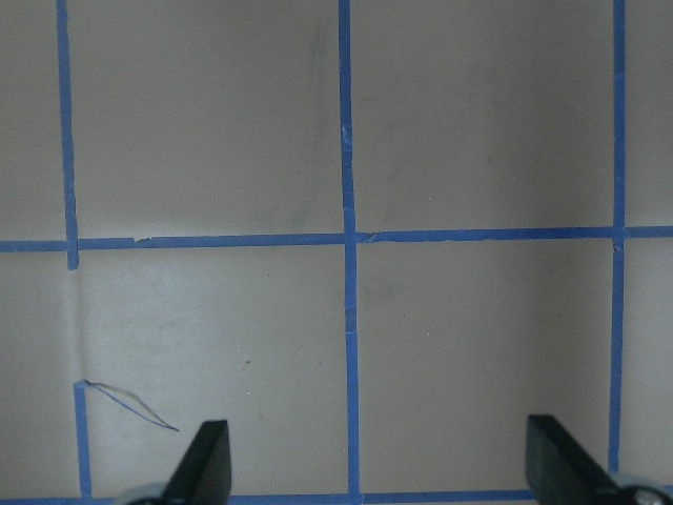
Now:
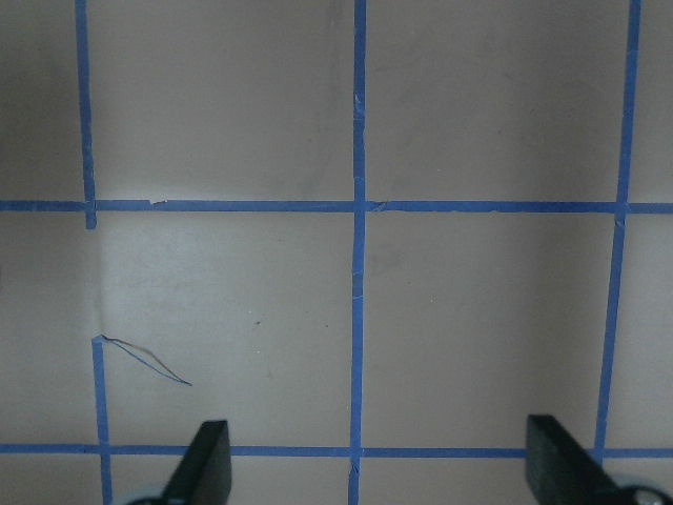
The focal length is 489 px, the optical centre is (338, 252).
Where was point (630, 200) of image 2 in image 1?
[628, 224]
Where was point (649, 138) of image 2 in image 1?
[642, 160]
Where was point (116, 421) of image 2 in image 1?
[99, 472]
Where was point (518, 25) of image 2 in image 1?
[504, 52]
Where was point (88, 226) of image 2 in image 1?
[70, 266]
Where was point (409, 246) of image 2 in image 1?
[403, 278]
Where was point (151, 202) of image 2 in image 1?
[136, 239]
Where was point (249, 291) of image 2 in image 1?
[238, 330]
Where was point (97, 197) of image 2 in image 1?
[79, 236]
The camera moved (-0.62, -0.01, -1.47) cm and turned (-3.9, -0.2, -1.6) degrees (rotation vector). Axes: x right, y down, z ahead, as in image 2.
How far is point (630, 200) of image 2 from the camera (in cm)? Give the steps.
Same point in image 1: (628, 224)
Lens distortion: small
Without the rotation = (628, 224) rotated by (3.9, 0.2, 1.6) degrees = (633, 199)
Parallax in x = 633 − 630 = 3 px, too small to triangulate
Depth ≈ 44.2 cm
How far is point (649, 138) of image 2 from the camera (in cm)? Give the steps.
Same point in image 1: (642, 160)
Lens distortion: small
Without the rotation = (642, 160) rotated by (3.9, 0.2, 1.6) degrees = (652, 134)
Parallax in y = 134 − 138 = -4 px, too small to triangulate
Depth ≈ 43.4 cm
